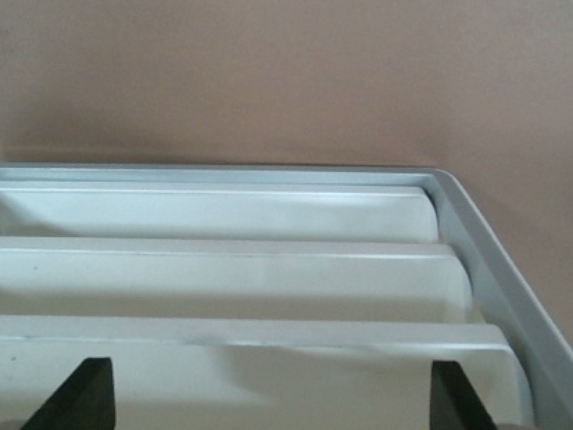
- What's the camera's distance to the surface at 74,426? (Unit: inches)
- ~5.1 inches
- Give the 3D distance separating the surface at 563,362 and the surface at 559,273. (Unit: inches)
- ~7.6 inches
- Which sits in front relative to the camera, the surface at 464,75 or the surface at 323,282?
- the surface at 323,282
